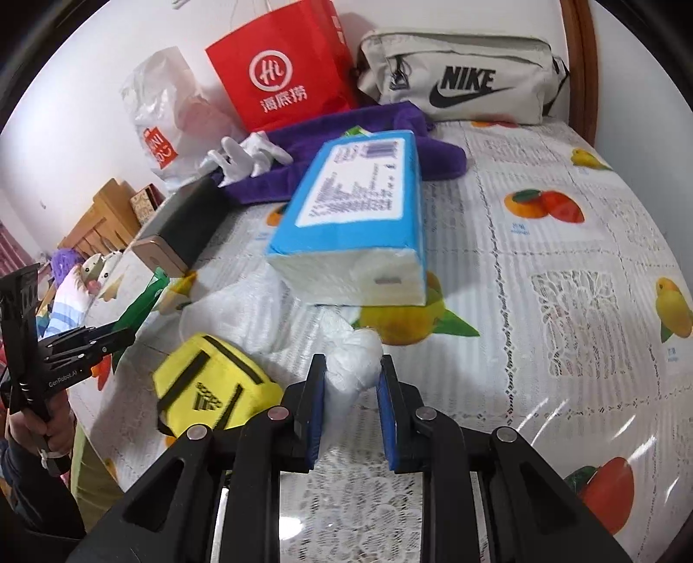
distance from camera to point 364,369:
10.3 centimeters
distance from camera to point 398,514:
9.6 centimeters
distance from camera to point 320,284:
16.6 centimeters
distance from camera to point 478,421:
11.4 centimeters
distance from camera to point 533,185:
21.0 centimeters
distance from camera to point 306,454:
6.3 centimeters
